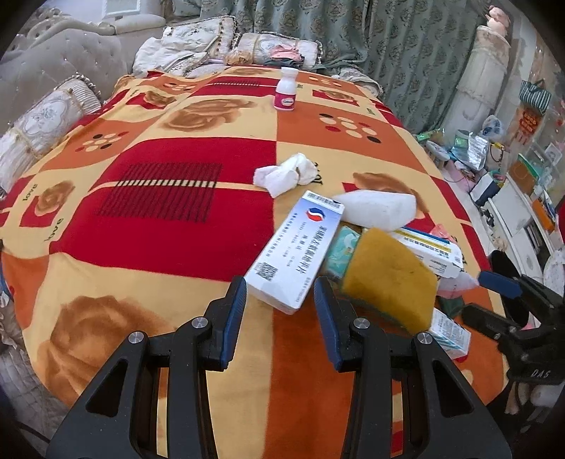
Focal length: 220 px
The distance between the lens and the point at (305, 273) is 16.6 cm.
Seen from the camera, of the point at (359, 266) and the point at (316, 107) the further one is the point at (316, 107).
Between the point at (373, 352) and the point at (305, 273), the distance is 10.5 cm.
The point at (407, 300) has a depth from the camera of 15.0 cm.
